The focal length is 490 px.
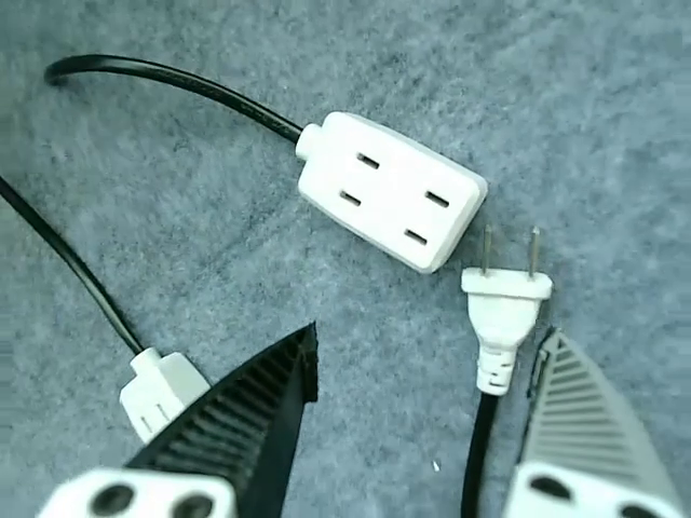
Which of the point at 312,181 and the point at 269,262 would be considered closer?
the point at 312,181

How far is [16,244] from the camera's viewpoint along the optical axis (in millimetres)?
233

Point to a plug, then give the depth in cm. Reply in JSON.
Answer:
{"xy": [505, 309], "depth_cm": 14.3}

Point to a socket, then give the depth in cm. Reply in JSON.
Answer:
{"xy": [395, 204], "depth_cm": 13.7}

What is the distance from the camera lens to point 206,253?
0.19 m

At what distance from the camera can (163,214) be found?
19.6 cm

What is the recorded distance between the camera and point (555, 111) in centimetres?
13.3

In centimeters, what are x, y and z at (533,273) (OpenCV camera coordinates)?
(5.5, 0.4, 14.2)

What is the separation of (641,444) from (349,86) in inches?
4.76

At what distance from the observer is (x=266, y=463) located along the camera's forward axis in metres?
0.09

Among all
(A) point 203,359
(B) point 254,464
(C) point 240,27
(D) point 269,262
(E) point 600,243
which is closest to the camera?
(B) point 254,464

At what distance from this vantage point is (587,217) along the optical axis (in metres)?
0.14

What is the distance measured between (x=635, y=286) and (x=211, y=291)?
0.485ft

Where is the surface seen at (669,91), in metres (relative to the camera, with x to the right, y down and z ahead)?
(0.082, -0.042, 0.122)

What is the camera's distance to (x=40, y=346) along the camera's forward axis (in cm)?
24.5

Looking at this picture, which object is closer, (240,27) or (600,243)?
(600,243)

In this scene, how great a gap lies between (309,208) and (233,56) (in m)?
0.06

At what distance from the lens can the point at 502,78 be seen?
0.445 ft

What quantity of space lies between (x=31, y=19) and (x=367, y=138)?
15.9 centimetres
